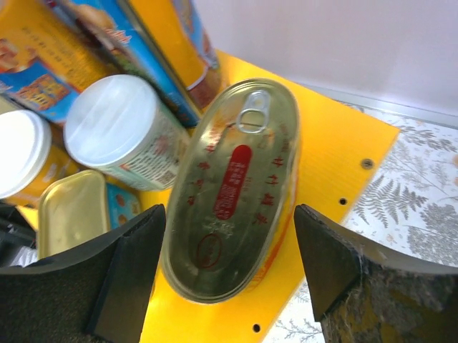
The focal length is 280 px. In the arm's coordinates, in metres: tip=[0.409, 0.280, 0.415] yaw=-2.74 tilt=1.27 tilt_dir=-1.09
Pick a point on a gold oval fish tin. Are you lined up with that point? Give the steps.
Gold oval fish tin: at (232, 196)
Going straight down, the gripper lands at: (238, 217)
Offset right in the picture ≈ -0.003 m
Offset up in the picture ≈ 0.013 m
Picture right, in the arm's axes = (cos(yaw), sin(yaw)) = (cos(-2.74), sin(-2.74)) = (-0.920, -0.391)
Picture up, in the arm's axes = (-sin(yaw), cos(yaw)) = (0.391, -0.920)
Move = offset right * picture right + offset up * picture up = -0.003 * (-0.920, -0.391) + 0.013 * (0.391, -0.920) = (0.008, -0.011) m
New position = tip + move = (0.409, 0.280) + (0.008, -0.011) = (0.417, 0.269) m
Length of the move = sqrt(0.008^2 + (-0.011)^2) = 0.014 m
Lined up (within 0.02 m)? 0.014 < 0.02, so yes
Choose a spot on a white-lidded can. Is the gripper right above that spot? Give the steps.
White-lidded can: at (122, 132)
Going straight down, the gripper lands at: (238, 217)
Offset right in the picture ≈ -0.067 m
Offset up in the picture ≈ 0.051 m
Picture right, in the arm's axes = (cos(yaw), sin(yaw)) = (cos(-2.74), sin(-2.74)) = (-0.920, -0.391)
Picture up, in the arm's axes = (-sin(yaw), cos(yaw)) = (0.391, -0.920)
Move = offset right * picture right + offset up * picture up = -0.067 * (-0.920, -0.391) + 0.051 * (0.391, -0.920) = (0.082, -0.021) m
New position = tip + move = (0.409, 0.280) + (0.082, -0.021) = (0.491, 0.259) m
Length of the move = sqrt(0.082^2 + (-0.021)^2) = 0.085 m
Lined up (within 0.02 m)? 0.085 >= 0.02, so no
